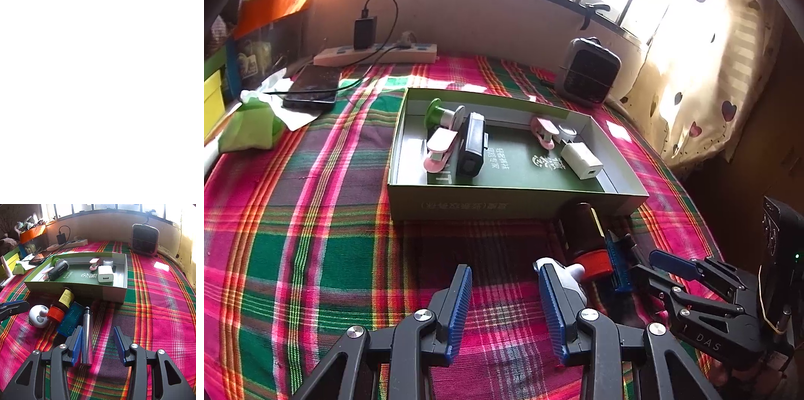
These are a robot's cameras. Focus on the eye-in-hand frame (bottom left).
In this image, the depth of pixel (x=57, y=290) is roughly 0.175 metres.
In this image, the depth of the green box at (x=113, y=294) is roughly 0.150 metres.
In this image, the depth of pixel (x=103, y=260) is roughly 0.250 metres.
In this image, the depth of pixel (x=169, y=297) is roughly 0.163 metres.
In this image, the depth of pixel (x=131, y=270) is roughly 0.231 metres.
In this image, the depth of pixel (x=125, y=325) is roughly 0.133 metres.
